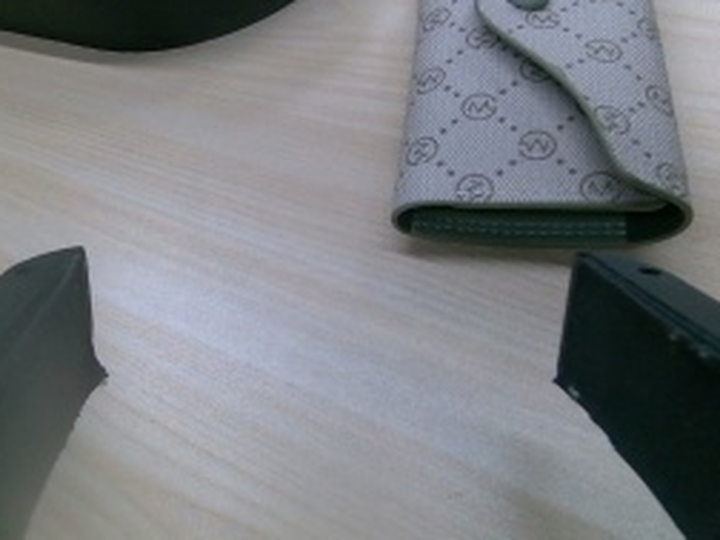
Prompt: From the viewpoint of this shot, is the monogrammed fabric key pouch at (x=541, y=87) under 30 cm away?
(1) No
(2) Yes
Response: 2

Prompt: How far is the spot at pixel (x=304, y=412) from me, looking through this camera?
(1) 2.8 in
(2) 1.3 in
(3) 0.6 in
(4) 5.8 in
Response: 4

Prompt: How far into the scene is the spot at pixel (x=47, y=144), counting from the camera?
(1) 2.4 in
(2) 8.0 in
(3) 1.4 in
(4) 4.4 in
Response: 2

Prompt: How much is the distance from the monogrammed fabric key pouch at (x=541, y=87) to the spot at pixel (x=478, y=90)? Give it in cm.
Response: 1.5 cm

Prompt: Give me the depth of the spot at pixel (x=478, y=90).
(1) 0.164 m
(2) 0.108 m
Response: 1

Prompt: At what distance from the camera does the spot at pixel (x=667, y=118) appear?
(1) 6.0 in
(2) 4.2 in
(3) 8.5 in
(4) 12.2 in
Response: 1

